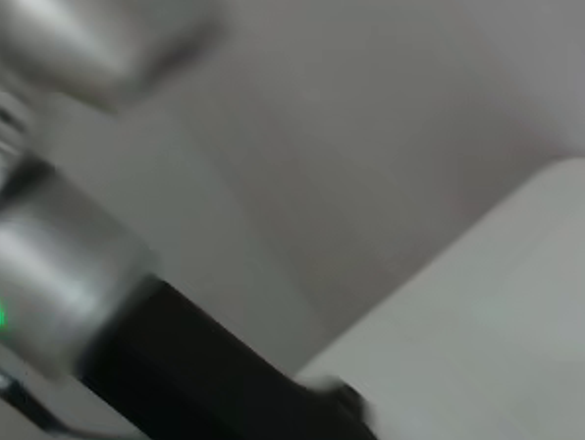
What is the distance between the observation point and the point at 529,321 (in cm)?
65.9

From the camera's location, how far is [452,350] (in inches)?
26.93

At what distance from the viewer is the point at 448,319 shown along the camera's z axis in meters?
0.720

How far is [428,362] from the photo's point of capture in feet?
2.261

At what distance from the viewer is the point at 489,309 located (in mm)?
698

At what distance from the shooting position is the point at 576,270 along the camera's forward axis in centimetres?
67.5

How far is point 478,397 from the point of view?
0.621m

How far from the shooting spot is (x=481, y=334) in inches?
26.73
